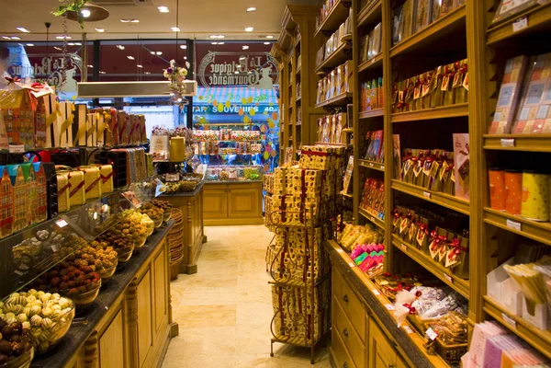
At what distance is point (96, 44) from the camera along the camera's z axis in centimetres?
994

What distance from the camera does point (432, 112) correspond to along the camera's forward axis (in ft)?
6.95

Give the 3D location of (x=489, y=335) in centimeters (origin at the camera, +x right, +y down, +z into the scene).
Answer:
(71, 50, 151)

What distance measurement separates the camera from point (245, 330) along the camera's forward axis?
4340 millimetres

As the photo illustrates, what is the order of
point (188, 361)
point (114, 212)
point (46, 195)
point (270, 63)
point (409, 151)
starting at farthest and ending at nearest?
point (270, 63) > point (188, 361) > point (114, 212) > point (409, 151) > point (46, 195)

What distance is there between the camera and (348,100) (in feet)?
13.9

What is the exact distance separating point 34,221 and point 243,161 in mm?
8151

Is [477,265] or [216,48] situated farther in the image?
[216,48]

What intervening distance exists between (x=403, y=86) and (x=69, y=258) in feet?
6.79

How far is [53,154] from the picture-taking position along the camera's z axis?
10.3ft

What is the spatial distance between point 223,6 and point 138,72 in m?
3.34

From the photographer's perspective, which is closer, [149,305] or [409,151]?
[409,151]

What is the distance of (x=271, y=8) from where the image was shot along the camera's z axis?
772 centimetres

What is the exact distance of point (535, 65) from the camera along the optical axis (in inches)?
56.8

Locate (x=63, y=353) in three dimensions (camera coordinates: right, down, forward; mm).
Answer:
(-785, 628, 1682)

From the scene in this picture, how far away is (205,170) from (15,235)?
271 inches

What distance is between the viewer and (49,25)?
855 centimetres

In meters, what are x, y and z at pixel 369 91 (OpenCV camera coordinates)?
(0.68, -0.67, 3.29)

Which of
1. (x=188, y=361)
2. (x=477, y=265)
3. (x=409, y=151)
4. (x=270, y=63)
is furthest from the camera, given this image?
(x=270, y=63)

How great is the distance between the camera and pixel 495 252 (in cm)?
162

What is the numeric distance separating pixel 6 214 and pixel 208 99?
343 inches

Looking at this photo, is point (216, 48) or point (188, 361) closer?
point (188, 361)

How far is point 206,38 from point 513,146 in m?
9.41
